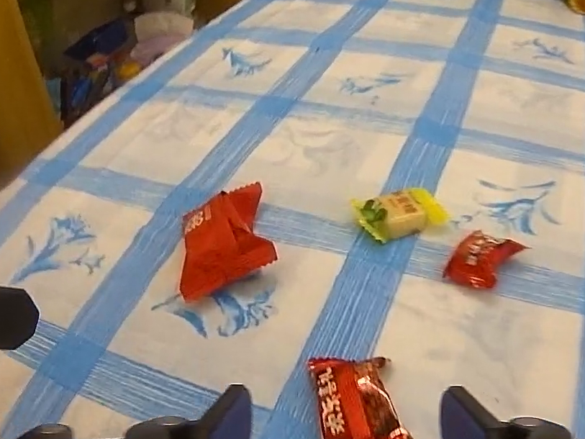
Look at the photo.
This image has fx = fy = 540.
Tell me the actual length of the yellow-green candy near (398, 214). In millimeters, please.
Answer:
approx. 45 mm
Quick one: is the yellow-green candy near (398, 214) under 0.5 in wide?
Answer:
no
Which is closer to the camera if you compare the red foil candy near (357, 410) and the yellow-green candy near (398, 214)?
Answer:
the red foil candy
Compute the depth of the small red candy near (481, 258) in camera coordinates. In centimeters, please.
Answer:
approx. 24.0 cm
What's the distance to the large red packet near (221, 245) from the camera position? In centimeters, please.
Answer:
approx. 24.3 cm
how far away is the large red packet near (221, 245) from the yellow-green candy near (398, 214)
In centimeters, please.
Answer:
approx. 8.8 cm
